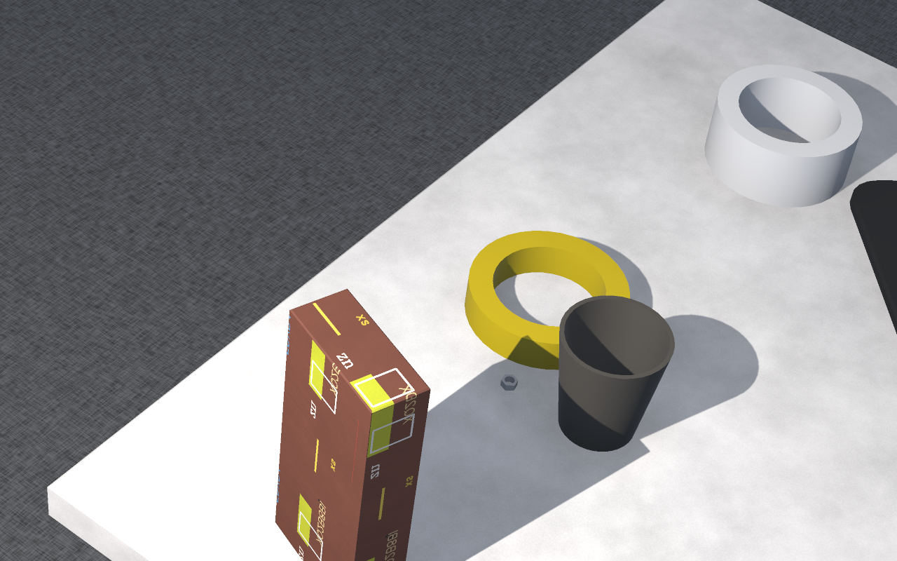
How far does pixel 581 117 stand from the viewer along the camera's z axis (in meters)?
1.442

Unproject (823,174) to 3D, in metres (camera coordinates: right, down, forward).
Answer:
(0.270, -0.076, 1.376)

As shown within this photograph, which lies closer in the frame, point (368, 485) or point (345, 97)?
point (368, 485)

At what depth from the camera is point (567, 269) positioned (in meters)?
1.306

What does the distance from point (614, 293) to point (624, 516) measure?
172mm

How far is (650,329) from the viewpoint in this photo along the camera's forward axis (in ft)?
3.894

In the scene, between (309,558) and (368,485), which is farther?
(309,558)

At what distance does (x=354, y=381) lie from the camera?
976 mm

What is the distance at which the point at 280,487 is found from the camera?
110.4cm

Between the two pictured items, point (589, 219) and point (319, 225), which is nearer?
point (589, 219)

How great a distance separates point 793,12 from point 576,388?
2020 mm

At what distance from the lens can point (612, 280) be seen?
1.280 m

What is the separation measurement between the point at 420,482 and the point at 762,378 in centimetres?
25.1

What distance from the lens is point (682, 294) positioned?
1312 millimetres

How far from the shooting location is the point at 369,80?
2818mm

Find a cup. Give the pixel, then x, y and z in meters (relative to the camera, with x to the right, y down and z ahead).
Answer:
(614, 349), at (0.105, 0.044, 1.209)

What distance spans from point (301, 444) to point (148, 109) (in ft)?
5.673

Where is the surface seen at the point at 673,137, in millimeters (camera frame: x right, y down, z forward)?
(169, -108, 1436)
